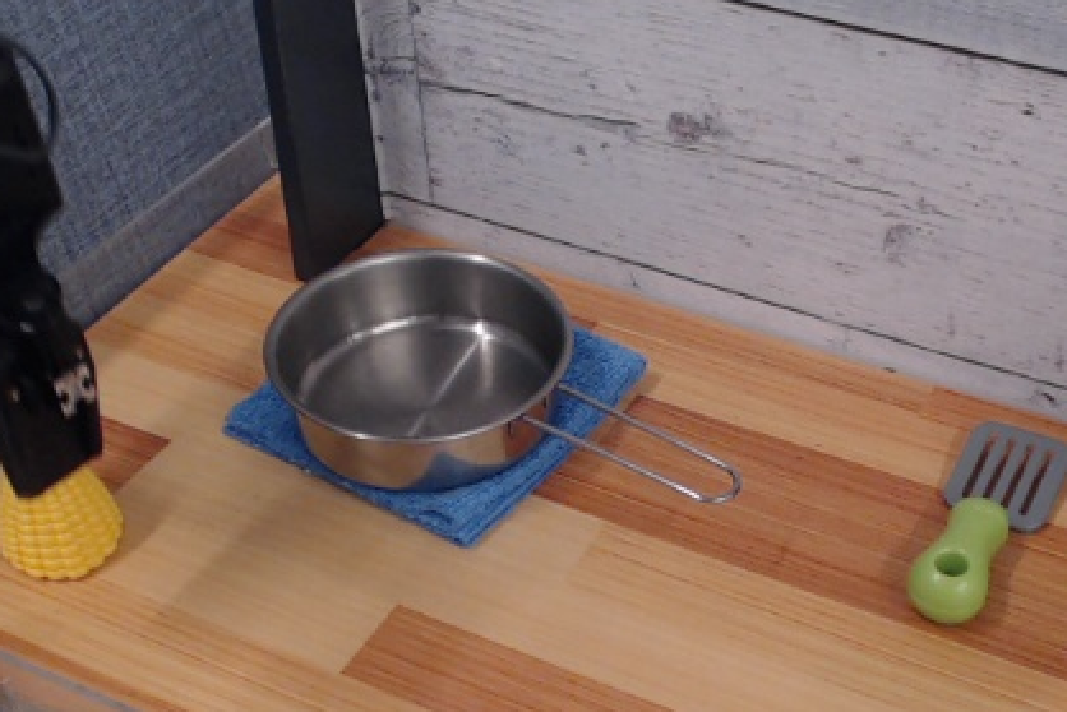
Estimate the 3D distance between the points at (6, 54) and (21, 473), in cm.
10.5
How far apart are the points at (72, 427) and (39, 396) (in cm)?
2.6
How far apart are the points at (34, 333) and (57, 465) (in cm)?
5.5
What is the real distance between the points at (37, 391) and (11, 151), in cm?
5.9
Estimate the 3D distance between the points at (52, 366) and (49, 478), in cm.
4.8
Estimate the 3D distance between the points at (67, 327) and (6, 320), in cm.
2.2
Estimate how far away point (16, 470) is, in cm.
40.6
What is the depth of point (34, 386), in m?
0.387
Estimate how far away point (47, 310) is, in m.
0.367
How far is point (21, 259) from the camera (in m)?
0.381
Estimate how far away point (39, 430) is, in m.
0.406
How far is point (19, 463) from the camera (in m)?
0.401
